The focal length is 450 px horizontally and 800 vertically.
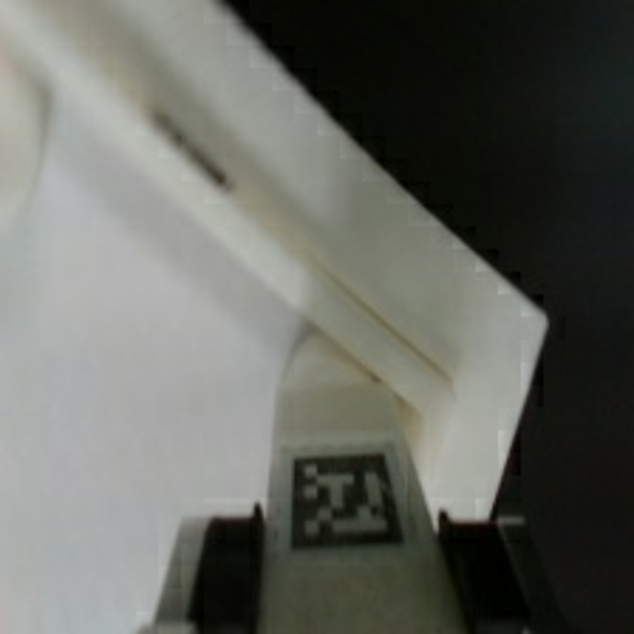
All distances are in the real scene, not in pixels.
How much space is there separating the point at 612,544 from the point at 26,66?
0.685 ft

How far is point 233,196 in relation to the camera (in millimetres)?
125

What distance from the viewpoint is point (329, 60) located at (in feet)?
0.465

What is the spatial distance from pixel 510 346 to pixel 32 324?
14.8 cm

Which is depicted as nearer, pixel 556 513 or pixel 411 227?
pixel 411 227

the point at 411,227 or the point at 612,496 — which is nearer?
the point at 411,227

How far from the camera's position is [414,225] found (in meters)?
0.123

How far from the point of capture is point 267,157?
0.403ft

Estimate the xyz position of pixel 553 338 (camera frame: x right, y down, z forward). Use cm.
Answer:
(7.8, 0.5, 15.1)

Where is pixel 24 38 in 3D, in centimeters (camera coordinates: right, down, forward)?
(-8.2, -4.3, 12.3)

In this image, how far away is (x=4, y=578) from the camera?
0.153m

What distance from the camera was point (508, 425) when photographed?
13.1cm

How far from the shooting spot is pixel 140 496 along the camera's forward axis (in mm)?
151

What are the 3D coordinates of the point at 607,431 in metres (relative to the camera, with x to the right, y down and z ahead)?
(0.098, 0.023, 0.154)

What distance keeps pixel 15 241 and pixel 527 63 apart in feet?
0.546

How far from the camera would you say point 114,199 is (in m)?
0.141

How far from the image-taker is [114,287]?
0.144 metres

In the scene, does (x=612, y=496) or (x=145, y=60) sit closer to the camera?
(x=145, y=60)

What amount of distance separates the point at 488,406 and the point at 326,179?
0.195 ft

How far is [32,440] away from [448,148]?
14.7cm

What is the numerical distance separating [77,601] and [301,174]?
11.4 cm
